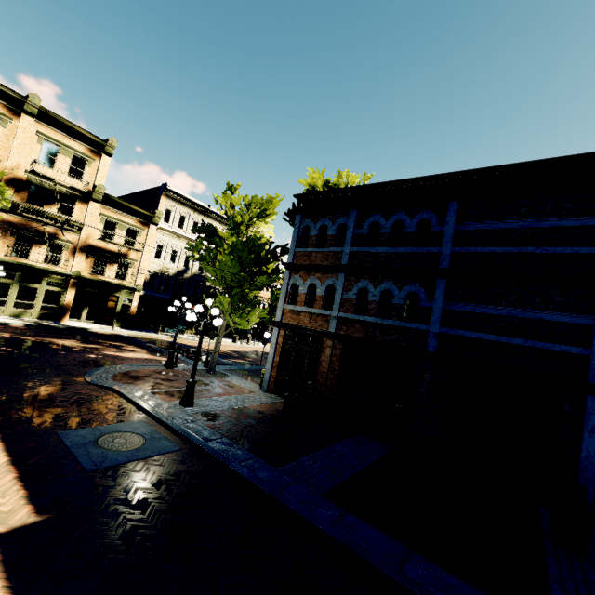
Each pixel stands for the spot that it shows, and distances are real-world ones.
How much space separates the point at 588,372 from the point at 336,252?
8.94 m

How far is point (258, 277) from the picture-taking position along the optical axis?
16516mm

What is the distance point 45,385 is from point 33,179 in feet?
64.2

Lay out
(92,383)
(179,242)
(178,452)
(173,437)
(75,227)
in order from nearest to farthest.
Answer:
(178,452), (173,437), (92,383), (75,227), (179,242)

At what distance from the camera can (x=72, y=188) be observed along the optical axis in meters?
22.8

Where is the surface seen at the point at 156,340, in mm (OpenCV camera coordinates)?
(-11673, 3583, 24656)

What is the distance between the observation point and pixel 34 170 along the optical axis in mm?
20422

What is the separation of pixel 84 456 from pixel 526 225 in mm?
13172

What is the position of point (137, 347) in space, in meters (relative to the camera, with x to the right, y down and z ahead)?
(-10.73, 3.33, 19.91)

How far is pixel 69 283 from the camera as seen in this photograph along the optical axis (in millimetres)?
23516

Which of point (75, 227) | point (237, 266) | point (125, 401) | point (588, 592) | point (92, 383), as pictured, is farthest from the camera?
point (75, 227)

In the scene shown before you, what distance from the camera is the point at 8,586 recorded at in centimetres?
341

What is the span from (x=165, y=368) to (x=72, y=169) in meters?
19.4

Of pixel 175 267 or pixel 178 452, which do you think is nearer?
pixel 178 452

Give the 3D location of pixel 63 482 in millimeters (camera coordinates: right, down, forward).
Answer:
(-4181, 3300, 5320)

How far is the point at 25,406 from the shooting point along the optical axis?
26.2 ft

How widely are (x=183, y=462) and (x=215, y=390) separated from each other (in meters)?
5.99

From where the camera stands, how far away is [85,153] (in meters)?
23.5

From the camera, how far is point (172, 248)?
30703mm

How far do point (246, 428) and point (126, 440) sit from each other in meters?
3.30

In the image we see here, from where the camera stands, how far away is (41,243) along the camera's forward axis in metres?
22.1

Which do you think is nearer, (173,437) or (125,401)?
(173,437)

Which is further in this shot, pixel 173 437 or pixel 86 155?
pixel 86 155
